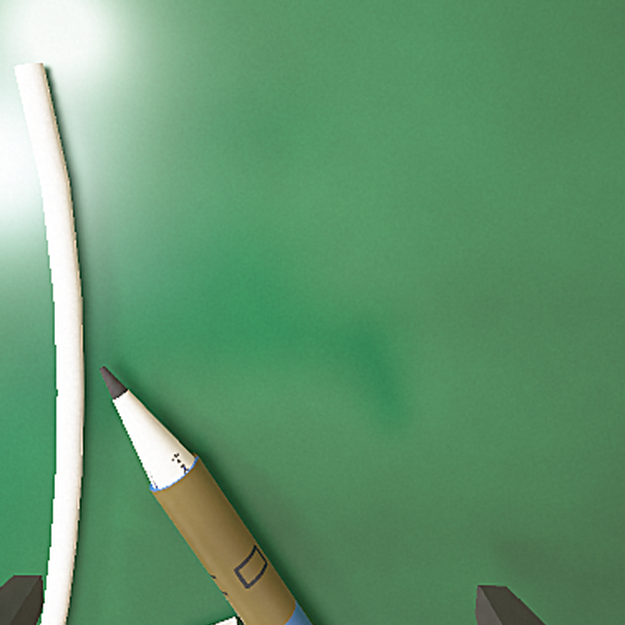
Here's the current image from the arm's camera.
Prompt: Horizontal and vertical move so the jaws point at the point at (x=203, y=158), in meters?
Response: 0.014 metres left / 0.088 metres up

Prompt: What's the along-axis gap between the gripper tips and the marker, in meters?
Response: 0.031 metres

Prompt: Sideways adjustment for the marker, in meters?
Response: 0.005 metres left

